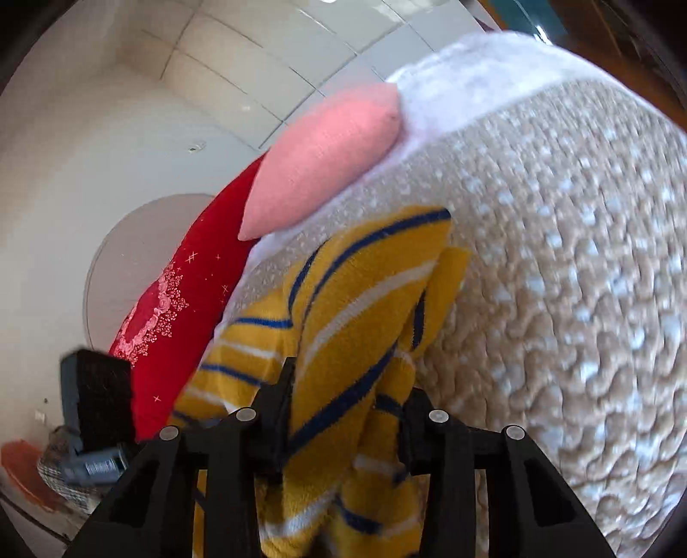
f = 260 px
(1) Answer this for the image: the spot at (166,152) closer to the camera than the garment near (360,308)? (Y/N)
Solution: N.
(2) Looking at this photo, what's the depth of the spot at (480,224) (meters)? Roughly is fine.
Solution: 0.20 m.
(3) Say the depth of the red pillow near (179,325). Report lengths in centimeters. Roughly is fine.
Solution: 57 cm.
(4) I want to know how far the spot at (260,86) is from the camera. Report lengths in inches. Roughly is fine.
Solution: 50 in.
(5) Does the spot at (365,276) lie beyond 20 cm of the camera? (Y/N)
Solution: N.
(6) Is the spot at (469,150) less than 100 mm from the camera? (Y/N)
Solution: N.
